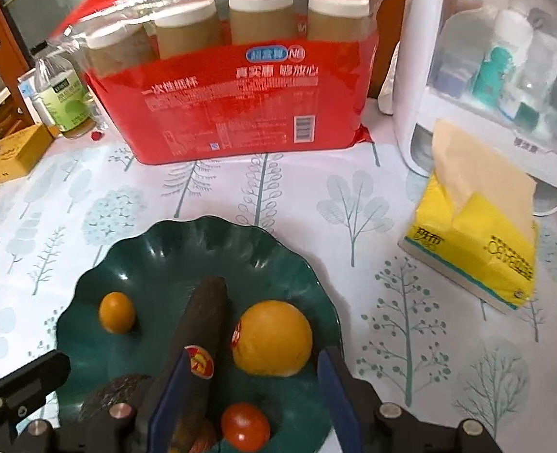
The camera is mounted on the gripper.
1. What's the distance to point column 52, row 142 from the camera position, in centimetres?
~43.7 cm
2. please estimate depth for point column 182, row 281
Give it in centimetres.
~24.3 cm
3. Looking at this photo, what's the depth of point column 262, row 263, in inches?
~9.5 in
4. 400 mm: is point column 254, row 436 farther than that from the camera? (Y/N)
N
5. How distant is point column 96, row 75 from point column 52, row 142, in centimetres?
~34.1 cm
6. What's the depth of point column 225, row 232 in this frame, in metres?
~0.254 m
